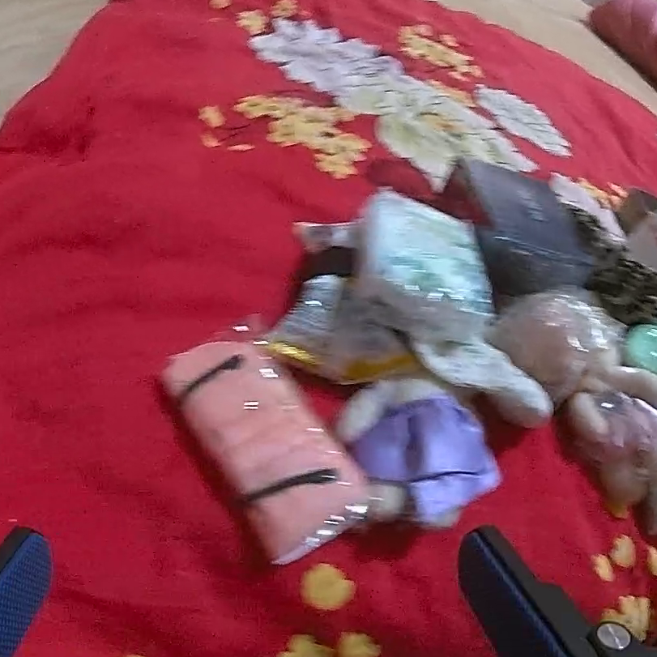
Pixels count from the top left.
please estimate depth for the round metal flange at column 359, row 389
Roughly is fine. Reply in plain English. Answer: The camera can't see the round metal flange from here.
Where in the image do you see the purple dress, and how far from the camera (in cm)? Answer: column 426, row 446, 17 cm
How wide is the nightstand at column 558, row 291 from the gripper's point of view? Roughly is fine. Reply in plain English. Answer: There isn't a nightstand in this view.
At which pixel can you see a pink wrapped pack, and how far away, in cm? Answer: column 264, row 446, 18 cm
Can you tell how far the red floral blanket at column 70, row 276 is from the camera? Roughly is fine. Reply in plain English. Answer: Estimated at 22 cm.
